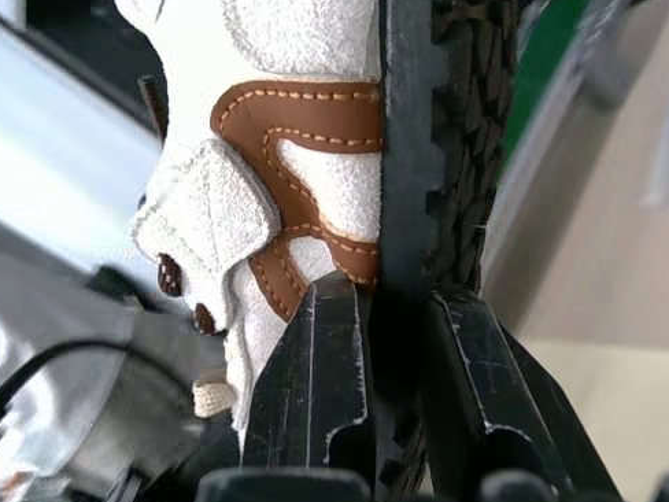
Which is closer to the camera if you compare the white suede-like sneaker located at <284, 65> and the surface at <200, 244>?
white suede-like sneaker located at <284, 65>
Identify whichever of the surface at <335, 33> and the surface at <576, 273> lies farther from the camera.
surface at <576, 273>
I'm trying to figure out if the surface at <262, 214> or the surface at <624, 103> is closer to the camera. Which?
surface at <262, 214>
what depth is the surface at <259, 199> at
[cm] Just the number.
10.6
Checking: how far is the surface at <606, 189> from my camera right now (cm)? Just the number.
40.3
